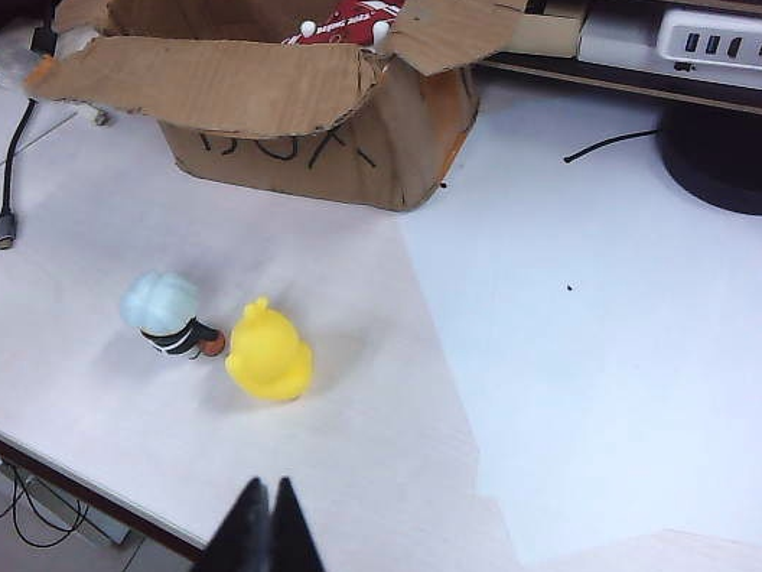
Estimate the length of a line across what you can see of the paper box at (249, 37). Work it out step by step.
Actual size ≈ 27.0 cm
Edge pixels: (57, 7), (468, 73)
Size in the image = sqrt((468 - 57)^2 + (73 - 7)^2) = 416 px
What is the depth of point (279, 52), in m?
0.345
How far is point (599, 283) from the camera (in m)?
0.383
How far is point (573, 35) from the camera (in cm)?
44.3
